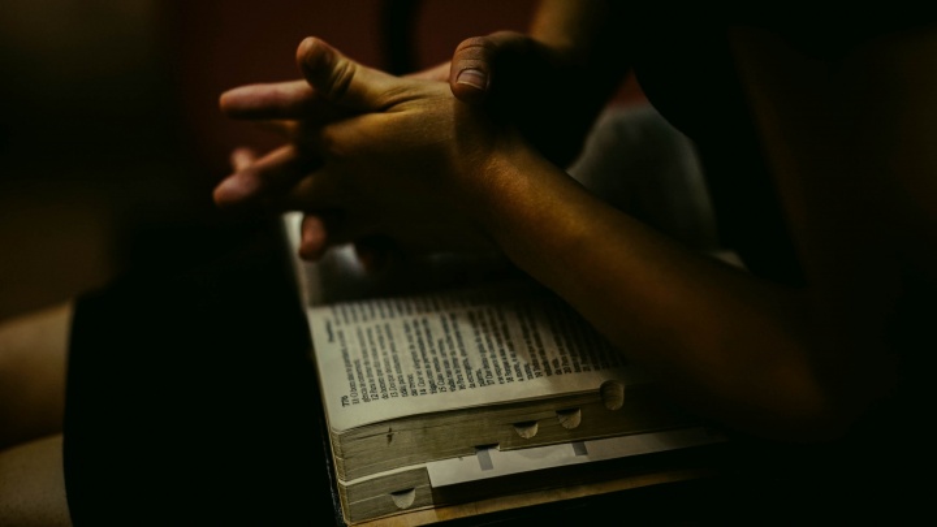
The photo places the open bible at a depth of 59.9 cm.
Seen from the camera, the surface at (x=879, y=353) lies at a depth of 54.9 cm.
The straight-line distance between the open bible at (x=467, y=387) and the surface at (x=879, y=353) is 18.9 cm.
